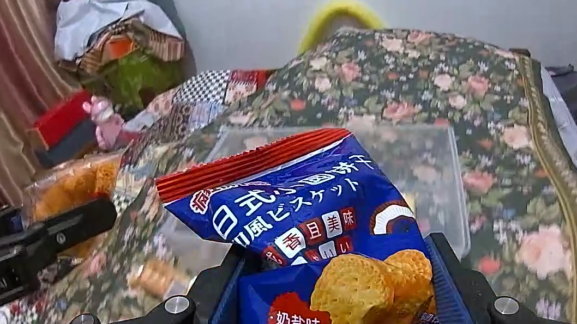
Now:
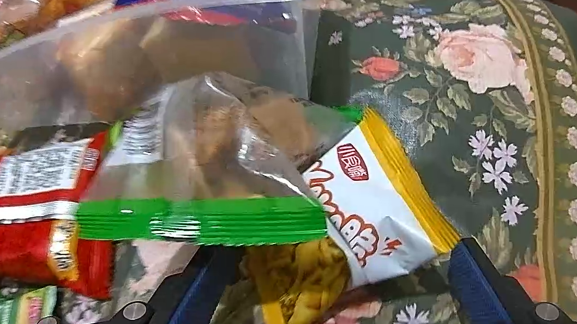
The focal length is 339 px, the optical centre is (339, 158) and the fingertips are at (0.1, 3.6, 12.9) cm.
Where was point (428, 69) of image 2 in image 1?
[515, 266]
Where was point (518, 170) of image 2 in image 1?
[560, 319]
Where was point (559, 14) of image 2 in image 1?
out of view
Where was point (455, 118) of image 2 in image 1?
[528, 295]
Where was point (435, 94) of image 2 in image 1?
[518, 281]
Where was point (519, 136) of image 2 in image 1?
[563, 300]
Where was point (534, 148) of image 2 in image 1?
[570, 305]
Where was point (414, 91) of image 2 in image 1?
[507, 280]
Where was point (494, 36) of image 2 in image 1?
[553, 235]
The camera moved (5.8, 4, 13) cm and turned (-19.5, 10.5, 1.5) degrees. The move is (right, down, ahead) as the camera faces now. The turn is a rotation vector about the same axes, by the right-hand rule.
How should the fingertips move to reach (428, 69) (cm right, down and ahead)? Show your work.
Same point in image 1: (515, 266)
Lens distortion: too large to triangulate
Depth by eye ≈ 16.0 cm
Right of the camera ≈ 4.4 cm
Down from the camera ≈ -4.4 cm
Offset = (right, down, depth) − fingertips = (4.4, -4.4, 16.0) − (0.1, 3.6, 12.9) = (4.3, -8.0, 3.1) cm
Between the fingers? no
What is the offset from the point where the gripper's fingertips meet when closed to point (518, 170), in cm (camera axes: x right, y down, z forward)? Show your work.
Same point in image 1: (560, 319)
Lens distortion: too large to triangulate
Depth by eye ≈ 13.8 cm
Right of the camera ≈ 8.2 cm
Down from the camera ≈ 0.5 cm
Offset = (right, down, depth) − fingertips = (8.2, 0.5, 13.8) − (0.1, 3.6, 12.9) = (8.1, -3.1, 0.9) cm
Between the fingers? no
